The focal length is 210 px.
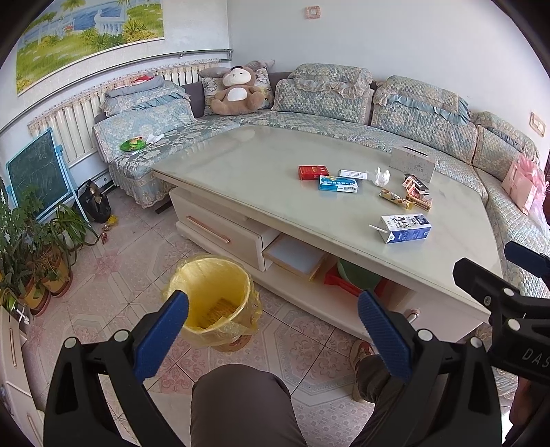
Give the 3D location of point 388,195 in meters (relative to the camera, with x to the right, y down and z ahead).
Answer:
(0.334, -0.103, 0.540)

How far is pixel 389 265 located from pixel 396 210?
20.3cm

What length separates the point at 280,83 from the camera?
1.723 meters

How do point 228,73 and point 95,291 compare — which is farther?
point 228,73

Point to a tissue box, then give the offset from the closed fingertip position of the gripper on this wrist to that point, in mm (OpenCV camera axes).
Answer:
(412, 163), offset (538, -295, 522)

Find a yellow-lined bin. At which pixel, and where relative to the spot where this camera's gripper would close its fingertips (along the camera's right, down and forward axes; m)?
(215, 299), offset (-0.220, 0.226, 0.631)

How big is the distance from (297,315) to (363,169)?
623 mm

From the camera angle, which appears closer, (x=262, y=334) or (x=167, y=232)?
(x=262, y=334)

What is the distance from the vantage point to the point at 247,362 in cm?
65.9

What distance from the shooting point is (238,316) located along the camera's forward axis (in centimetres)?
50.8

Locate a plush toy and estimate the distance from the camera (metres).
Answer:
(237, 91), 1.667 metres

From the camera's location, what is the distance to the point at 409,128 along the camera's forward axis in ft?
4.106

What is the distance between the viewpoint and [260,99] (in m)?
1.619

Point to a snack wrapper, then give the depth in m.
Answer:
(395, 198), 0.527 m

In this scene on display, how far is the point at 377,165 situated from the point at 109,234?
5.585 feet

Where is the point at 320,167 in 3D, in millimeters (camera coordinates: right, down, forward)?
(155, -207, 655)

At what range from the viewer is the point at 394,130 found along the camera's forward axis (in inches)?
52.56

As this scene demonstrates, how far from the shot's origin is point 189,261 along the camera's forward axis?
25.03 inches

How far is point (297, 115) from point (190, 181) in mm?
1373

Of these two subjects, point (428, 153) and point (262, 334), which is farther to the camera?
point (428, 153)

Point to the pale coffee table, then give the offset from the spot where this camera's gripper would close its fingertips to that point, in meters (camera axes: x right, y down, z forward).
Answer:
(258, 179), offset (-0.046, -0.200, 0.527)

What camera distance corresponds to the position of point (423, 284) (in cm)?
35.1

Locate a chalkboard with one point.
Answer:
(39, 171)
